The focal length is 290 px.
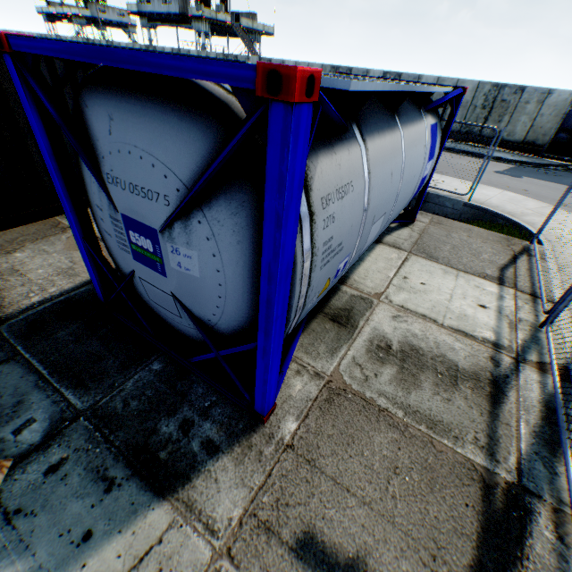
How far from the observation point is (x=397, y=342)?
4.15m

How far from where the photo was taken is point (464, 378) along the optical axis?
12.3ft

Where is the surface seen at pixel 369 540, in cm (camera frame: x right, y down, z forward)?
(69, 210, 236)

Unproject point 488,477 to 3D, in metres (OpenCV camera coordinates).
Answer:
(2.00, 1.89, 2.82)

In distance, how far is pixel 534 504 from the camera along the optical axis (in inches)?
105

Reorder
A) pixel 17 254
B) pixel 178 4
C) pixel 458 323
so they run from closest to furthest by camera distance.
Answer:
pixel 458 323, pixel 17 254, pixel 178 4

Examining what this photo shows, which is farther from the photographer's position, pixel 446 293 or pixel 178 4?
pixel 178 4

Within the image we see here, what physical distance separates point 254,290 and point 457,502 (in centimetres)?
270

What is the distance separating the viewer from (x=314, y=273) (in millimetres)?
2561

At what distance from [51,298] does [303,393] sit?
392 centimetres

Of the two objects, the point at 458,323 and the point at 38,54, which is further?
the point at 458,323

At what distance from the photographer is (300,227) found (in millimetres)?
2109

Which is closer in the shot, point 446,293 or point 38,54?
point 38,54

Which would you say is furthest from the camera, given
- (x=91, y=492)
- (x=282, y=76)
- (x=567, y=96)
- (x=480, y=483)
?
(x=567, y=96)

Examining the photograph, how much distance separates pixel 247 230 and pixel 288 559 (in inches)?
100

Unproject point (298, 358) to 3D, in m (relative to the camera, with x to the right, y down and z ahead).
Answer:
(0.16, 0.96, 3.76)

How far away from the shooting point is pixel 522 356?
4.18 metres

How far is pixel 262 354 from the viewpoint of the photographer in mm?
2422

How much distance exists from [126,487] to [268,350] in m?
1.75

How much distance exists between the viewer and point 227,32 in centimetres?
3569

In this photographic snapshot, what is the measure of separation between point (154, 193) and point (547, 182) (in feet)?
59.4

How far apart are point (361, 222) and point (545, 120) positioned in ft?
72.0

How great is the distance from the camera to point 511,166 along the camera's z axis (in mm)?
15805
